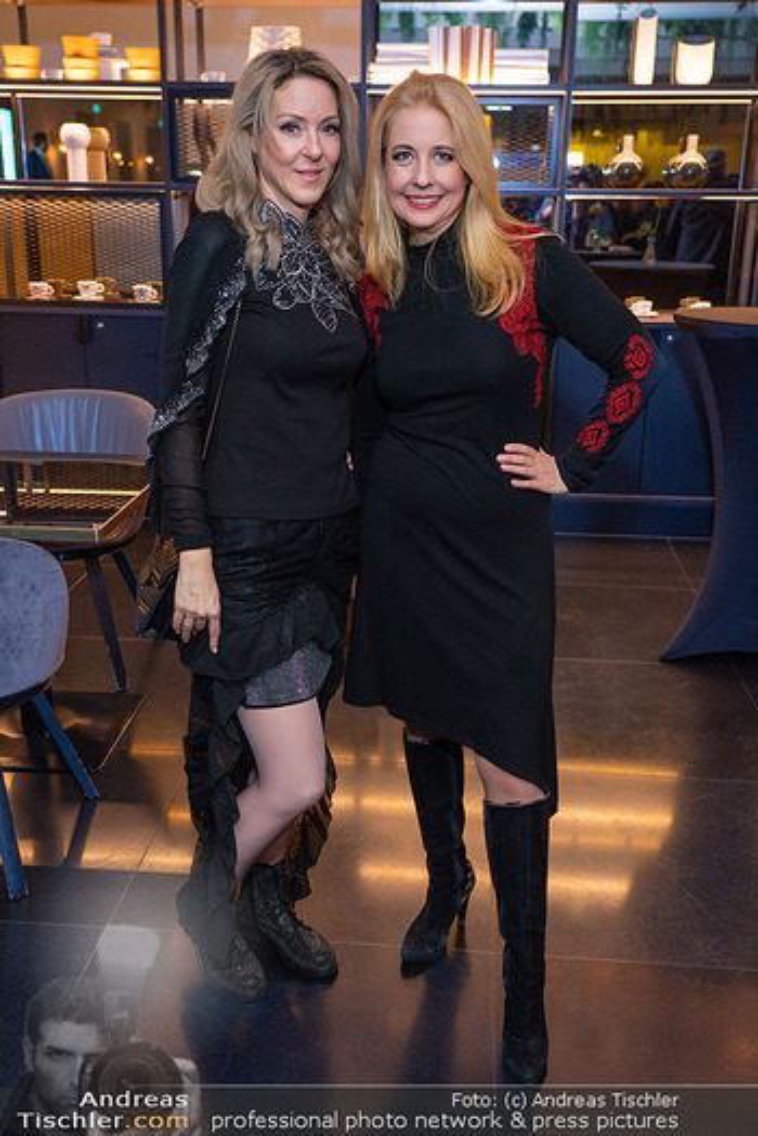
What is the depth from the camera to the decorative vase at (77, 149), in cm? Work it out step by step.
Edges: (74, 122), (74, 183)
Real span across the view ≈ 28.3 cm
Apparent span = 183 − 122 = 61 px
Focal length ≈ 1100 px
Depth = focal length × real span / apparent span = 1100 × 28.3 / 61 = 510.3 cm
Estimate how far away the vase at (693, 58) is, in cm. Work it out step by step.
Edges: (693, 37), (693, 86)
Real span across the view ≈ 21.3 cm
Apparent span = 86 − 37 = 49 px
Depth = focal length × real span / apparent span = 1100 × 21.3 / 49 = 478.2 cm
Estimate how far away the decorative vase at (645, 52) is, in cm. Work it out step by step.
Edges: (647, 9), (640, 86)
Real span across the view ≈ 33.2 cm
Apparent span = √((647 − 640)² + (86 − 9)²) = 77 px
Depth = focal length × real span / apparent span = 1100 × 33.2 / 77 = 474.3 cm
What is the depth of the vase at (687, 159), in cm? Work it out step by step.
Edges: (687, 134), (687, 188)
Real span across the view ≈ 23.9 cm
Apparent span = 188 − 134 = 54 px
Depth = focal length × real span / apparent span = 1100 × 23.9 / 54 = 486.9 cm
